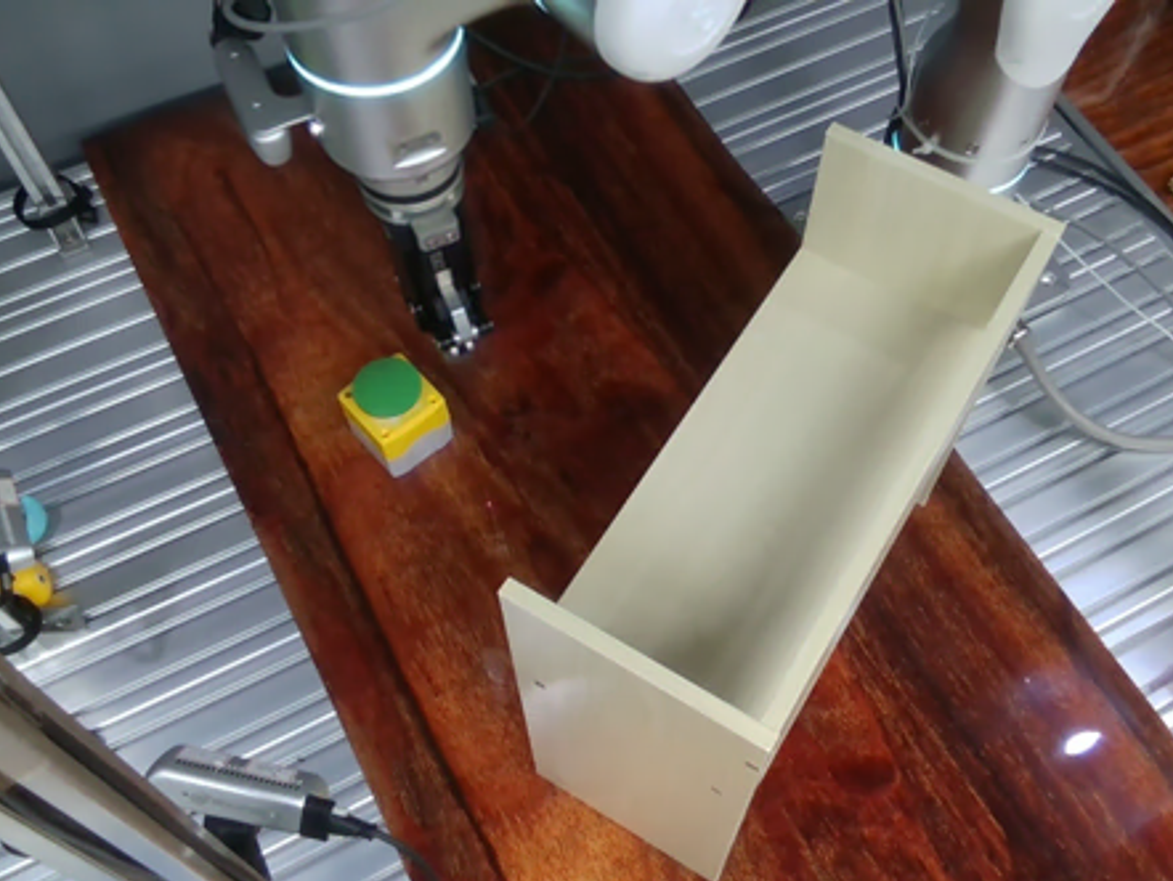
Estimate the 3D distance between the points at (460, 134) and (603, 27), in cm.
15.4
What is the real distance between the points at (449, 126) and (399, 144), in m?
0.034
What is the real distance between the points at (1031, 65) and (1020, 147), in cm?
10.5
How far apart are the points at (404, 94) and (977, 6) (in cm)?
46.5
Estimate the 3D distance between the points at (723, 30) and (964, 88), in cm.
39.8
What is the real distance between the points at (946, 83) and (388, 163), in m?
0.494
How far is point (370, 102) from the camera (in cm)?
68.3
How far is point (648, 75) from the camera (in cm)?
64.6
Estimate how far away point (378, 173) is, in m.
0.733
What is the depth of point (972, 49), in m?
0.950
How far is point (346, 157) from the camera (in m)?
0.730
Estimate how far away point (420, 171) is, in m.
0.738
